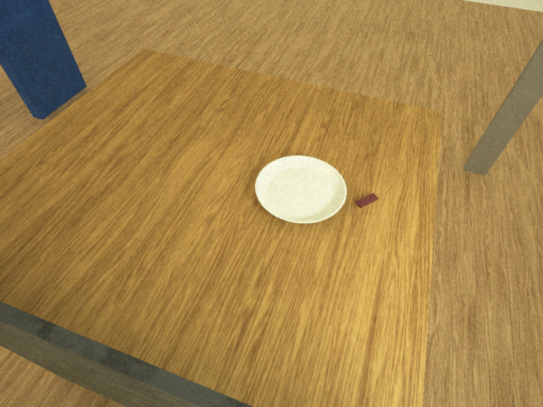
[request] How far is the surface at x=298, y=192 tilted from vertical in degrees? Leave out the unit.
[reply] 90
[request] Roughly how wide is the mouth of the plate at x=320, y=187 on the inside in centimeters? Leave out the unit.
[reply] 22.0
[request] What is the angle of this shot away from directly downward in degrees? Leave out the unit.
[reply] 40
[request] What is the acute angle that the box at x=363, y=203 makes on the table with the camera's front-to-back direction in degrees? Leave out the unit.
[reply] 59
